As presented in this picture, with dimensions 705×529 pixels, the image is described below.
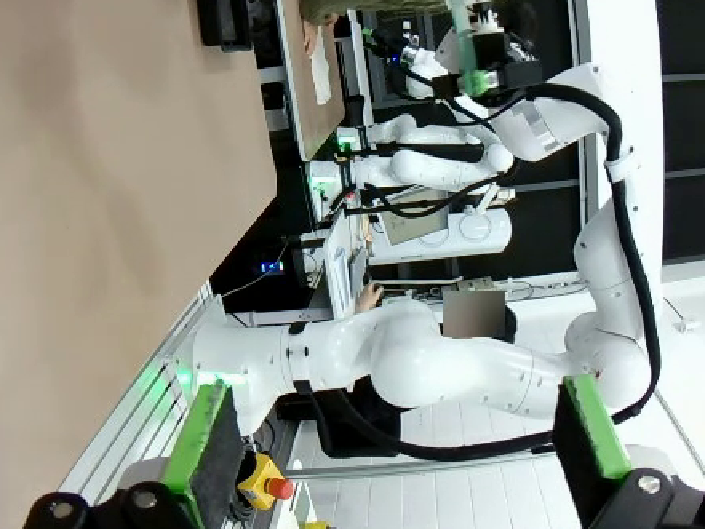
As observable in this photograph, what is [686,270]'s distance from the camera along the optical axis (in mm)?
4833

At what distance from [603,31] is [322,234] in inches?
133.08

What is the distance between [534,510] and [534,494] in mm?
123

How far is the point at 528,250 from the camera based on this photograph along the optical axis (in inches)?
199.31

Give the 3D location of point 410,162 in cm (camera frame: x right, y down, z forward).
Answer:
(20.0, -35.7, 199.7)

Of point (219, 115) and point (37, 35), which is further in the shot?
point (219, 115)

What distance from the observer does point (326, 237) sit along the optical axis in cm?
205.0

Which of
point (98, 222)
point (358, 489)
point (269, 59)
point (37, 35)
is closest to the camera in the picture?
point (37, 35)

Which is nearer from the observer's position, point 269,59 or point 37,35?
point 37,35

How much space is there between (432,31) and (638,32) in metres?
1.734

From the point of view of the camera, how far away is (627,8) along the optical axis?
13.066 ft

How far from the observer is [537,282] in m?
5.047

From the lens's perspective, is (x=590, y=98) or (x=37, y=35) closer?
(x=37, y=35)

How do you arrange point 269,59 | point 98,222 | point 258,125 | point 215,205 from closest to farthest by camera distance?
point 98,222 → point 215,205 → point 258,125 → point 269,59

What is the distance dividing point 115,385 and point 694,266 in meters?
5.565

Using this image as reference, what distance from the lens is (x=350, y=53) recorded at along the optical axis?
4.048m

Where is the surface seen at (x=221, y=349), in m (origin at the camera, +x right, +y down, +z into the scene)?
(-0.202, 0.131, 0.873)

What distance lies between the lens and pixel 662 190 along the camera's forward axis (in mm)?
4677

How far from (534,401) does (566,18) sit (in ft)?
14.165

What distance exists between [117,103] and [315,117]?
172.4 cm

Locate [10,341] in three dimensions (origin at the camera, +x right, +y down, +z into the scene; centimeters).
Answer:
(-21.3, 5.0, 31.5)

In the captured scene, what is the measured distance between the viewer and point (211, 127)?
2.312ft

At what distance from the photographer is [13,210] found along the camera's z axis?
33.0cm
